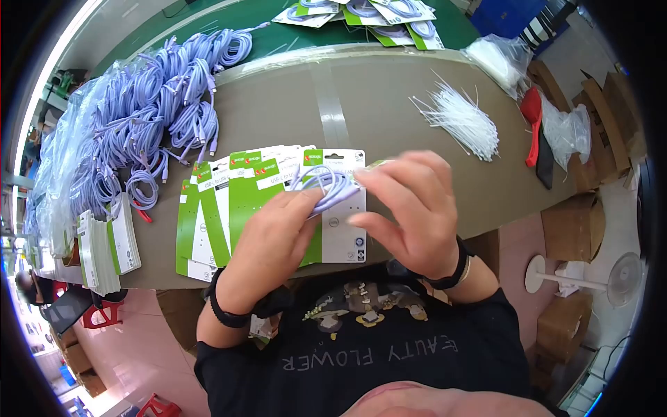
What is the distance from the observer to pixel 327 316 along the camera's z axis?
27.0 cm

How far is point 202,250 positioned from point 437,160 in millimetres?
370

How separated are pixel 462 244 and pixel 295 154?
10.92 inches

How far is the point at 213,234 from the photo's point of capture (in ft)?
1.06

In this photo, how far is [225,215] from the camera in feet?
1.07

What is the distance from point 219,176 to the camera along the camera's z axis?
33.2 centimetres

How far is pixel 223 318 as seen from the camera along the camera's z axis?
19.0 centimetres

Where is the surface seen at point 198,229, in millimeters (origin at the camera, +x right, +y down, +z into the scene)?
(-229, 30, 326)

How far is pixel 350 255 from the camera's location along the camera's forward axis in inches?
12.74

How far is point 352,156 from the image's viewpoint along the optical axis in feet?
1.11

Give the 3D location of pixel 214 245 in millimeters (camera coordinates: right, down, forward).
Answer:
(-192, 57, 322)

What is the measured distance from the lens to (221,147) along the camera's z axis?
0.40 metres

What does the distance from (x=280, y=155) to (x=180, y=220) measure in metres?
0.23

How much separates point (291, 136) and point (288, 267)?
0.25m

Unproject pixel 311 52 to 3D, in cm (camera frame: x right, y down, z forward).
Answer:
(-3.4, -34.1, 36.0)

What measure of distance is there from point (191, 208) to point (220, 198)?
6.6 centimetres

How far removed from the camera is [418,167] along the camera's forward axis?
14.7cm

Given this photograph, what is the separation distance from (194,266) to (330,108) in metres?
0.38
